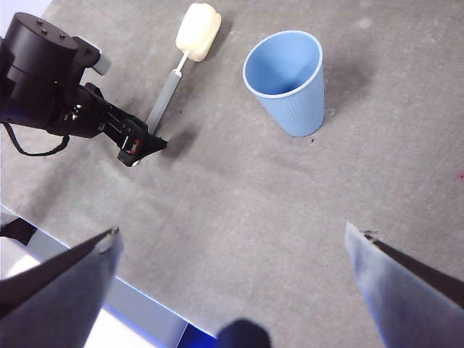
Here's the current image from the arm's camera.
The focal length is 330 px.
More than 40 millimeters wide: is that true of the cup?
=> yep
